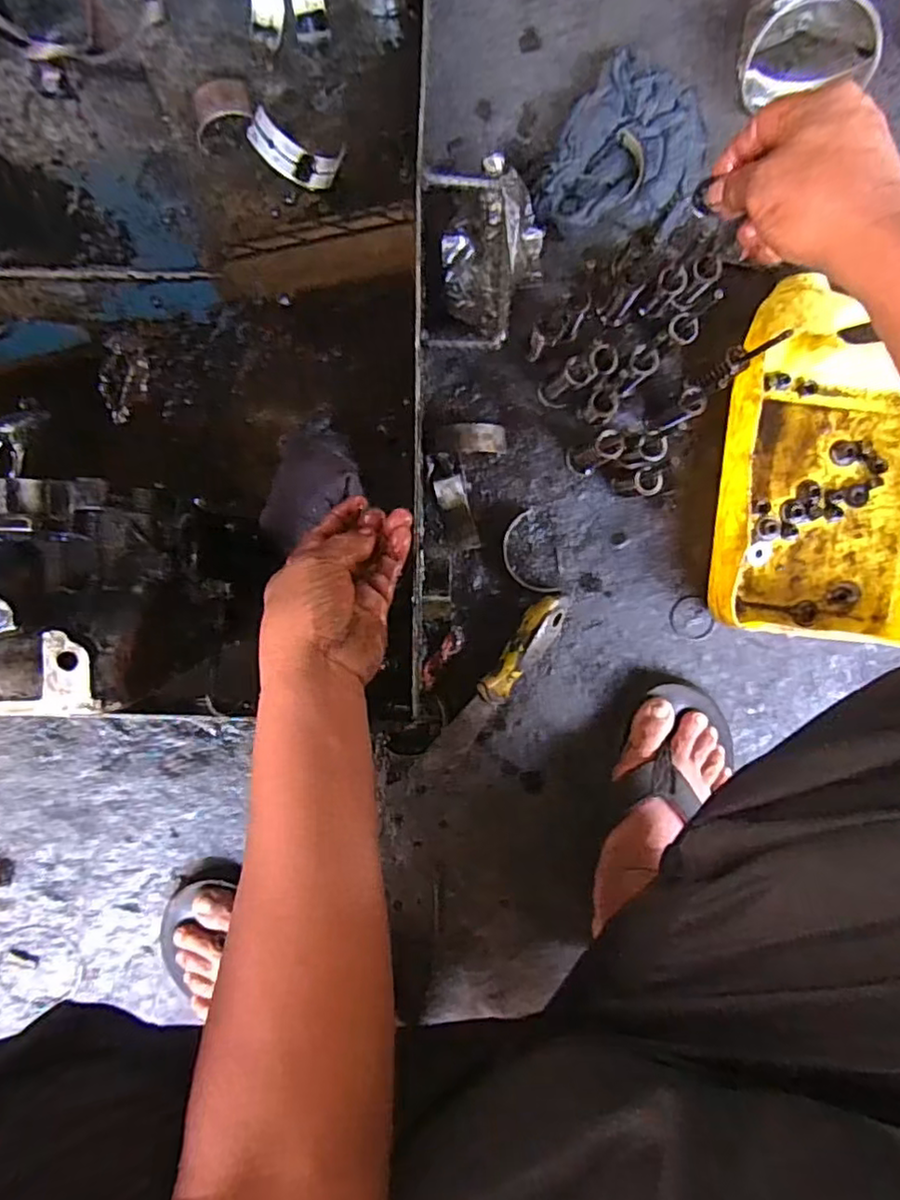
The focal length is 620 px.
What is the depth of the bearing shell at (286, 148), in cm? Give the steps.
Endpoints: (246, 129), (336, 177)
Physical size ≈ 8.1 cm
Size in pixels = √((336 - 246)² + (177 - 129)²) = 102 px
Distance from the camera = focal length · physical size / size in pixels = 620 · 8.1 / 102 = 49.2 cm
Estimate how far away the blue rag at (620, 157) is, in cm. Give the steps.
Endpoints: (659, 68), (572, 242)
Physical size ≈ 16.4 cm
Size in pixels = √((659 - 572)² + (242 - 68)²) = 195 px
Distance from the camera = focal length · physical size / size in pixels = 620 · 16.4 / 195 = 52.1 cm
